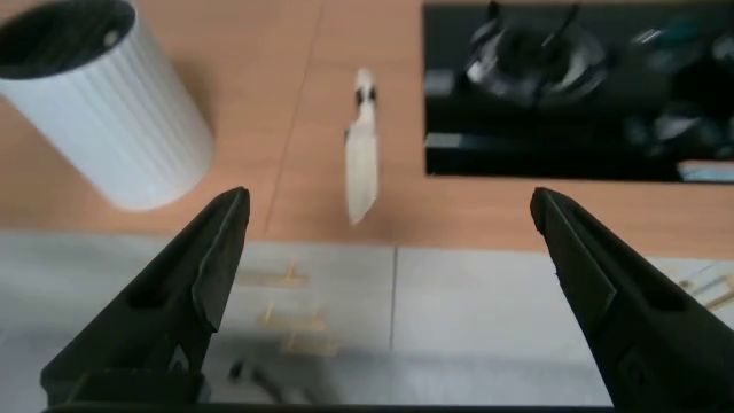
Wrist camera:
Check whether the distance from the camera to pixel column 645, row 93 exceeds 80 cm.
no
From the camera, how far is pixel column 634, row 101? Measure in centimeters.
The range from the camera to pixel column 634, row 101 is 54.7 cm.
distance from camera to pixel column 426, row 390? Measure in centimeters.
Pixel column 426, row 390 is at a depth of 108.9 cm.
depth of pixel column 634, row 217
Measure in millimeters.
The distance between the lens and pixel column 634, row 217 is 456 mm.
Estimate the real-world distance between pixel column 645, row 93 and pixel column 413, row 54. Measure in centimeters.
The distance separating pixel column 645, row 93 and pixel column 413, row 54 is roughly 35.7 cm.
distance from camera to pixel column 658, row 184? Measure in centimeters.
Looking through the camera, pixel column 658, row 184 is about 47.7 cm away.
